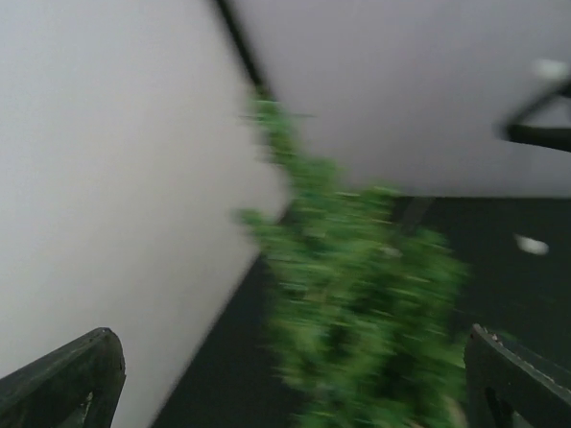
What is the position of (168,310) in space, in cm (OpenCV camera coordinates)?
(-21.2, 17.5, 68.1)

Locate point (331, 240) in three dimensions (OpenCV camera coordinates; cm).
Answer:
(3.0, 1.7, 24.4)

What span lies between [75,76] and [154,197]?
0.707 ft

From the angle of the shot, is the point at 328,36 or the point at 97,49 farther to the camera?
the point at 328,36

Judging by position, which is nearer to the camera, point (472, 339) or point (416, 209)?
point (472, 339)

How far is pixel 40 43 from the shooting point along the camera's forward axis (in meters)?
0.497

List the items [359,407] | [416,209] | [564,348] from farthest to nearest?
1. [416,209]
2. [564,348]
3. [359,407]

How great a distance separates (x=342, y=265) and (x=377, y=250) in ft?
0.141

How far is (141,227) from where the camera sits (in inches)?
24.86

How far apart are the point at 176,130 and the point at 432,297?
1.788ft

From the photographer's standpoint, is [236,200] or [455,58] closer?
[455,58]

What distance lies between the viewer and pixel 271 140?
7.97 inches

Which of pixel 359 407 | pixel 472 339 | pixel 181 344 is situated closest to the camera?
pixel 472 339

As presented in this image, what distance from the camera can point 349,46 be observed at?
2.314ft

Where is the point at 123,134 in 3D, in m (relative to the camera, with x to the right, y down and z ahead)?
(-0.257, -0.125, 0.599)

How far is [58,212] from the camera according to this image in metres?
0.520

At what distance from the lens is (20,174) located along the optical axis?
1.580ft

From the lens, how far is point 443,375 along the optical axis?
0.925ft

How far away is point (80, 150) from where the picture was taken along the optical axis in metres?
0.543

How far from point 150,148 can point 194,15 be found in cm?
27.8

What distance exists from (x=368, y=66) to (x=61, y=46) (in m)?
0.508

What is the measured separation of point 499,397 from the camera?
77 millimetres

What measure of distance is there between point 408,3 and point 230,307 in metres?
0.646
